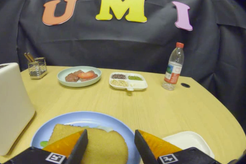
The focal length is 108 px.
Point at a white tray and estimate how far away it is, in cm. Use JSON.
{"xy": [190, 139], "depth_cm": 17.1}
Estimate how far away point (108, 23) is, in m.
0.609
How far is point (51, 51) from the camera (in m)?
0.654
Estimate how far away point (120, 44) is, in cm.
66.9
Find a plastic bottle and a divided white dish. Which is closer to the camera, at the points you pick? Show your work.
Plastic bottle: at (174, 65), depth ≈ 38.6 cm
Divided white dish: at (139, 86), depth ≈ 42.6 cm
Comparison: 38.6 < 42.6
Closer: plastic bottle
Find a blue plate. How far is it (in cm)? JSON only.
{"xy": [86, 119], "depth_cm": 22.5}
